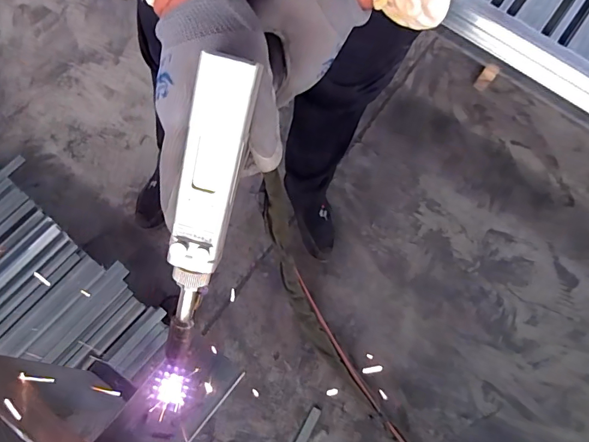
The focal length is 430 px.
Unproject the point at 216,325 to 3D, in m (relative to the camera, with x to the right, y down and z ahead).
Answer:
(-0.200, 0.265, 1.037)

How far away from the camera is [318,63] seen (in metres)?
0.387

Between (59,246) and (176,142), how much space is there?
827 mm

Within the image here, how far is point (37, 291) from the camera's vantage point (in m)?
0.901

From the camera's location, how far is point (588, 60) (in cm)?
133.0

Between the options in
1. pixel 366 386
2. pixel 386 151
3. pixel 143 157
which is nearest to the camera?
pixel 366 386

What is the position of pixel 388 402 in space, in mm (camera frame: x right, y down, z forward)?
(216, 436, 1022)

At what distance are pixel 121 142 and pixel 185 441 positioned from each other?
1.013 metres

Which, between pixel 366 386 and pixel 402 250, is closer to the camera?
pixel 366 386

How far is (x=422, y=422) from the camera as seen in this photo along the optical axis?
1019 mm

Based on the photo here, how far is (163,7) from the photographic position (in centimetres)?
29.6

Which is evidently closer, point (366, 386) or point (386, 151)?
point (366, 386)

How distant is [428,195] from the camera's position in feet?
4.103

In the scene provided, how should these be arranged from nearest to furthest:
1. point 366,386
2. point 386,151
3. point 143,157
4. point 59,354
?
1. point 59,354
2. point 366,386
3. point 143,157
4. point 386,151

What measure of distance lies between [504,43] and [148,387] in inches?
56.09

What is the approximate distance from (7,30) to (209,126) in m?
1.375

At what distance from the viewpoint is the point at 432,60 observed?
1411 mm

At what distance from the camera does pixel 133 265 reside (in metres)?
1.052

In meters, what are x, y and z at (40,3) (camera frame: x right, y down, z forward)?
(-0.791, -0.670, 1.286)

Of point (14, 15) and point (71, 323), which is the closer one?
point (71, 323)

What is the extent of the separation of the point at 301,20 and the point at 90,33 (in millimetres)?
1169

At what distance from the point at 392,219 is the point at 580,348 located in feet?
1.861

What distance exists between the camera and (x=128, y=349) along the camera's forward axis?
35.32 inches
